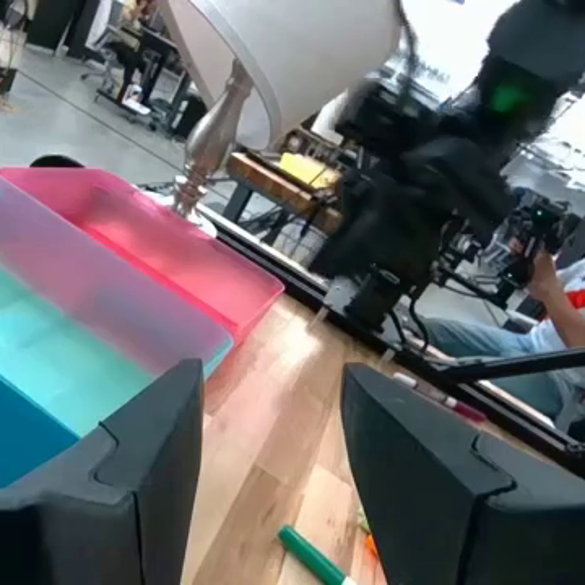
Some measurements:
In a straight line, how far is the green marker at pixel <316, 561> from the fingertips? 25.7 cm
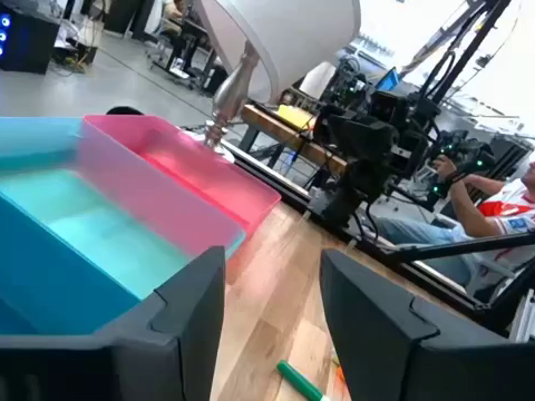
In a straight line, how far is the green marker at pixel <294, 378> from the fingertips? 25.7 cm
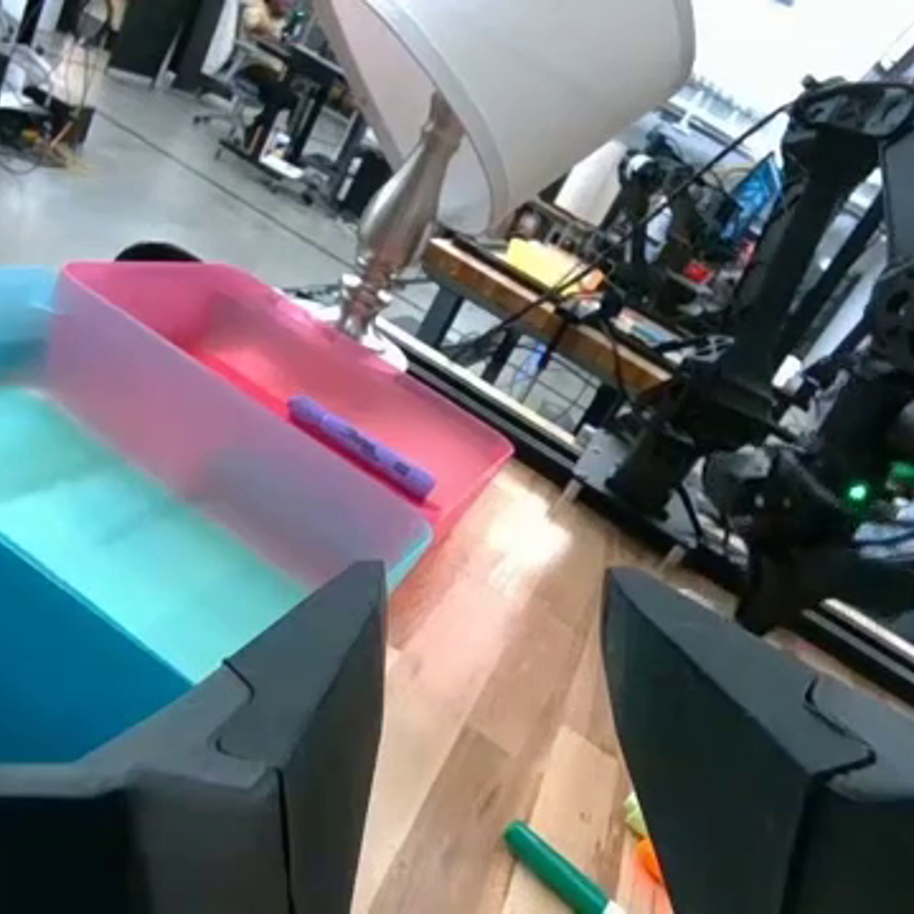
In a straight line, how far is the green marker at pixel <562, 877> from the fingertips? 25.8 cm
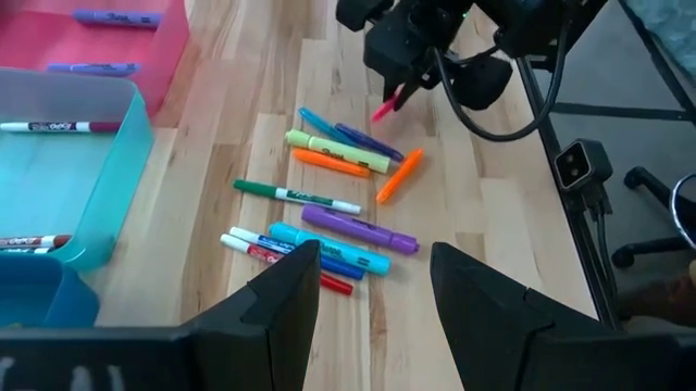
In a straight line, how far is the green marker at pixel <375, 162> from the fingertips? 28.9 cm
